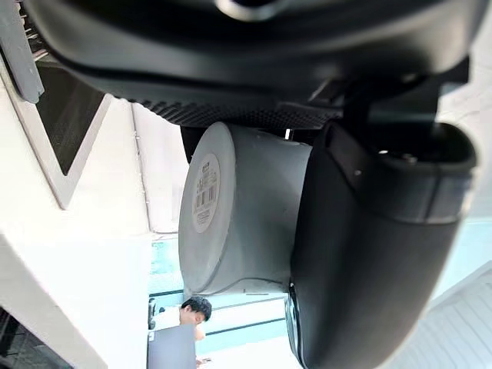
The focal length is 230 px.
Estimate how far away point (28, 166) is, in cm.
16.4
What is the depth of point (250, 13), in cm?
3.9
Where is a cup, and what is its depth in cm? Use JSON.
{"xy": [237, 208], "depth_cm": 6.9}
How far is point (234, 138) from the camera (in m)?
0.077
